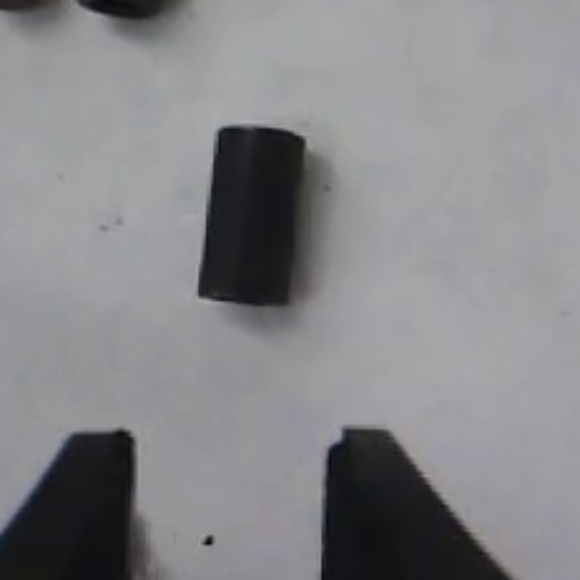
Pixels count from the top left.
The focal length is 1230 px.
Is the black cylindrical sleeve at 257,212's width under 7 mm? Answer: no
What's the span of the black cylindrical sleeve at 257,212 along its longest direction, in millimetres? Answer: Around 34 mm, longest side.
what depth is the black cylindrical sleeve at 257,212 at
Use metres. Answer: Around 0.237 m.
